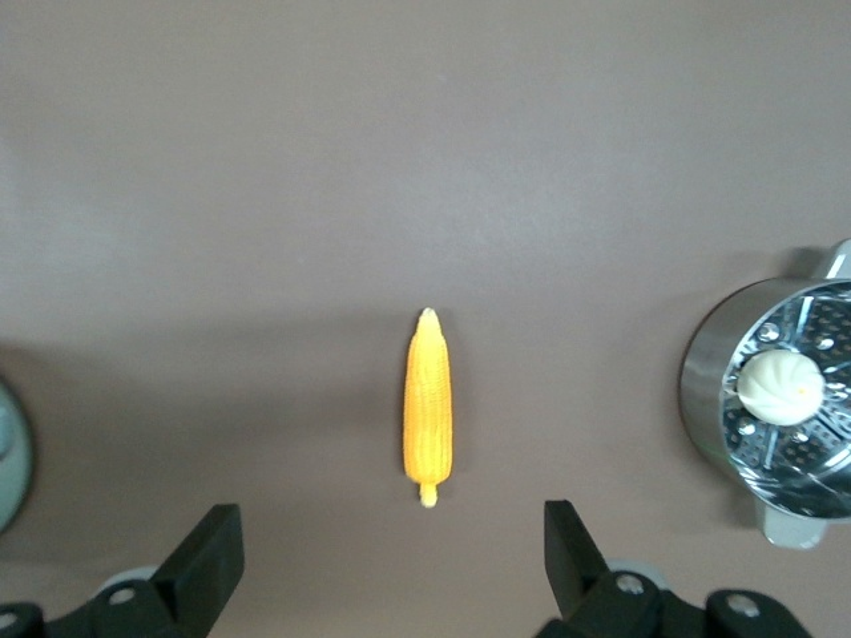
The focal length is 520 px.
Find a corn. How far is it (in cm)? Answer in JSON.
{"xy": [427, 437], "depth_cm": 52.0}
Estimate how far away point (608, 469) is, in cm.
56.2
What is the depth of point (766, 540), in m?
0.57
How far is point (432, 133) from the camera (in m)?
0.51
